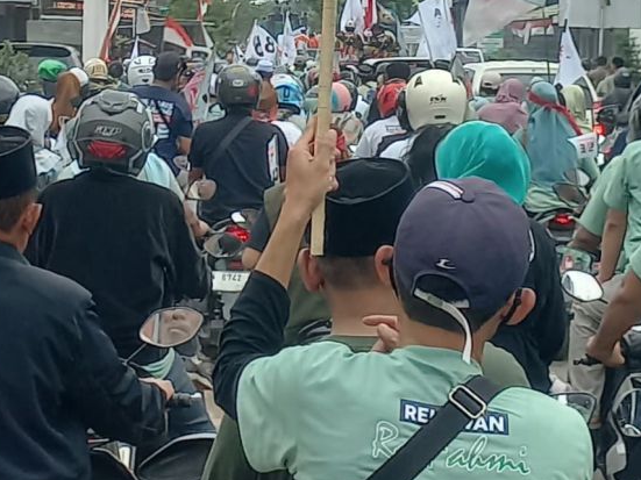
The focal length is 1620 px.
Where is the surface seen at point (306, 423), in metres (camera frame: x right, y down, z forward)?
(-0.02, 0.31, 2.73)

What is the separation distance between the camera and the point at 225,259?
8.90m

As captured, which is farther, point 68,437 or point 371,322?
point 68,437

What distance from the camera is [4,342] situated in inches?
140

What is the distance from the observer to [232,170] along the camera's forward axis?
9472 mm

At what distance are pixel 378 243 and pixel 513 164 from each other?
2031 millimetres

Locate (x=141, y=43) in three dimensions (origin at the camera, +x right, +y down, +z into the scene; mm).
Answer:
(-4128, -4527, 37014)

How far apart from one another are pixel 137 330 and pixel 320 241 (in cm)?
244

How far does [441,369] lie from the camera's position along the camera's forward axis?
273 centimetres

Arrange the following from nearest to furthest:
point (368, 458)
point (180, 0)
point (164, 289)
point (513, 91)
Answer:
point (368, 458) < point (164, 289) < point (513, 91) < point (180, 0)

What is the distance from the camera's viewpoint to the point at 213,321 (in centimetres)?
863

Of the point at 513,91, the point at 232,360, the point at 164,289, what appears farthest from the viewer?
the point at 513,91

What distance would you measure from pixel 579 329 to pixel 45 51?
24012mm

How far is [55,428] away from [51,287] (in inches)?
12.6

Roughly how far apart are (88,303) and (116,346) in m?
2.10

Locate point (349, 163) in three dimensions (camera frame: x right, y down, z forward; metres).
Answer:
(0.07, -0.19, 3.91)

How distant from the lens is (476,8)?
15.6 meters

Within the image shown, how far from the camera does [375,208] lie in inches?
132

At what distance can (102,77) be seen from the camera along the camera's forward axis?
14095mm

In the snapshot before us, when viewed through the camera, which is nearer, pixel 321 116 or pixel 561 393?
pixel 321 116

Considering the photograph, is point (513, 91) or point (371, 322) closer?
point (371, 322)

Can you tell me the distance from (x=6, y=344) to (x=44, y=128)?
262 inches

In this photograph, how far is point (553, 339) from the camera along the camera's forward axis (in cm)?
502
